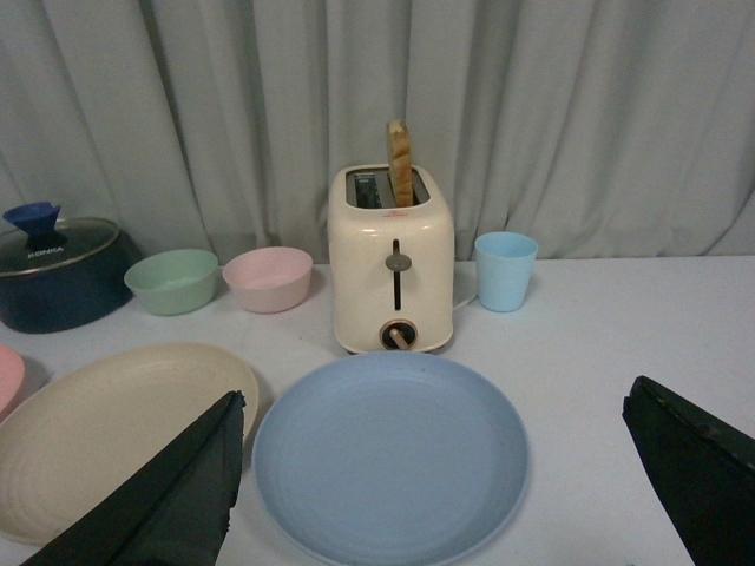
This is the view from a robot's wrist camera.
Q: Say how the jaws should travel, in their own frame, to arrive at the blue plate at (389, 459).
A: Right by 0.001 metres; down by 0.257 metres; forward by 0.198 metres.
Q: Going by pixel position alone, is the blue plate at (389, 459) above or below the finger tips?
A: Below.
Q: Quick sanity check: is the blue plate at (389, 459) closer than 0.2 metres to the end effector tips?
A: No.
